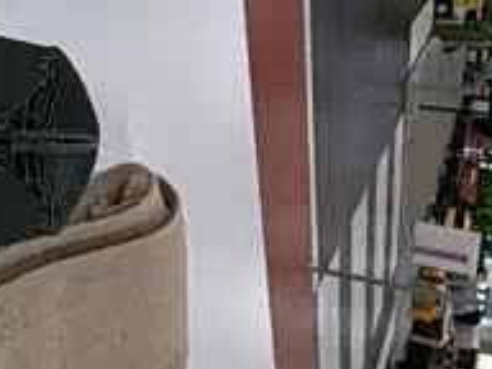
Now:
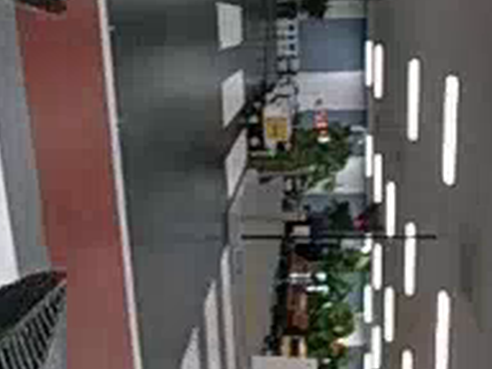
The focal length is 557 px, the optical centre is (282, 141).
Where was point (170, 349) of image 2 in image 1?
[343, 204]
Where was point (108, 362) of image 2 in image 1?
[288, 207]
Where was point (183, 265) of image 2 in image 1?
[359, 127]
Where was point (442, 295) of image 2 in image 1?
out of view
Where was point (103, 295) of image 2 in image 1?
[288, 148]
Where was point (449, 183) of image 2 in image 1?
out of view
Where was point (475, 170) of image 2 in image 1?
out of view
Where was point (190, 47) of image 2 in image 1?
out of view
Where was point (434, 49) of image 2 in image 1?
out of view
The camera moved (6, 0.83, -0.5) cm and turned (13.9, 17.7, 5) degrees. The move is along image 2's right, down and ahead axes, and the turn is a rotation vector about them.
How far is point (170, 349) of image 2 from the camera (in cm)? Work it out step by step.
Match in image 1: (343, 204)
Lens distortion: small
Corrected for the turn = (343, 204) rotated by (-13.9, -17.7, -5) degrees = (179, 352)
Shift in x = 179 - 170 = 9 px, too small to triangulate
Estimated depth ≈ 415.7 cm
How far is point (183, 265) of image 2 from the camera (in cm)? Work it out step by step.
Match in image 1: (359, 127)
Lens distortion: small
Corrected for the turn = (359, 127) rotated by (-13.9, -17.7, -5) degrees = (189, 266)
Shift in x = 189 - 183 = 6 px, too small to triangulate
Estimated depth ≈ 465.6 cm
